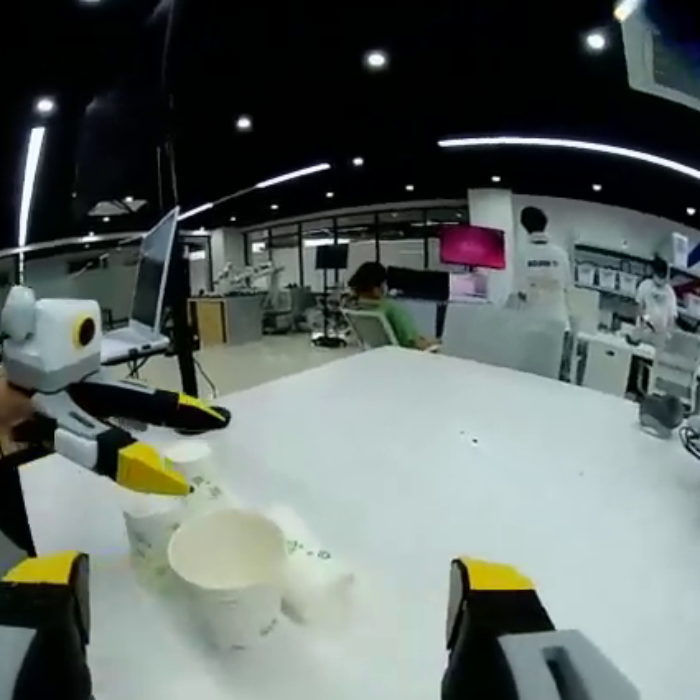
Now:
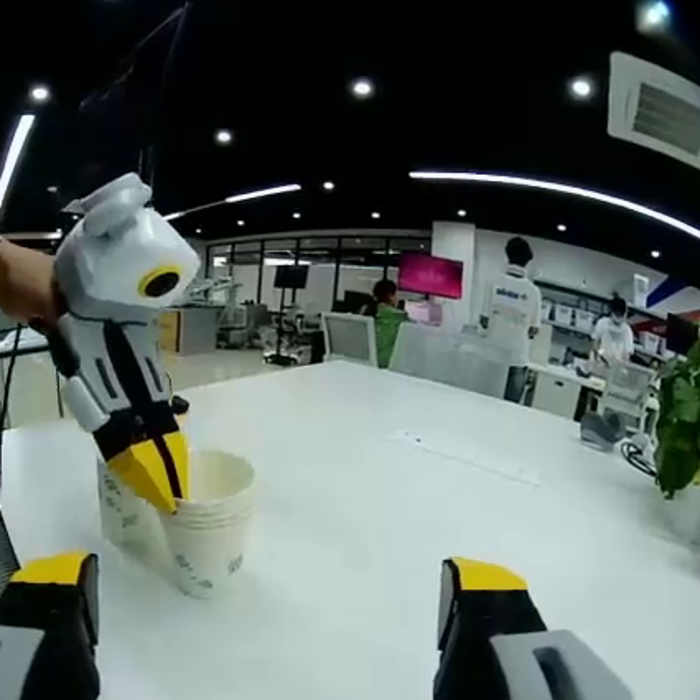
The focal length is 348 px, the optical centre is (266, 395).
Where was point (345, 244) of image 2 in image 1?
[382, 219]
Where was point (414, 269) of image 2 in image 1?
[454, 240]
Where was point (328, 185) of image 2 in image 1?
[357, 161]
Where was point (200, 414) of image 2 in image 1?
[237, 421]
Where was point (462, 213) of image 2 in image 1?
[496, 178]
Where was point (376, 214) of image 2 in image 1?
[410, 187]
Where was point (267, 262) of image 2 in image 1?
[306, 244]
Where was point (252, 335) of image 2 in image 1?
[299, 318]
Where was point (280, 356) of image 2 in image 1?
[328, 338]
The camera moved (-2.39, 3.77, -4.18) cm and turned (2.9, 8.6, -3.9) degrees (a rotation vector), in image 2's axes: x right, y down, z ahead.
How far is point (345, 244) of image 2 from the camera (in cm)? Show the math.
In image 1: (382, 219)
Lens distortion: too large to triangulate
Depth ≈ 531.9 cm
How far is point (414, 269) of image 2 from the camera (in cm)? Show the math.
In image 1: (454, 240)
Lens distortion: too large to triangulate
Depth ≈ 279.2 cm
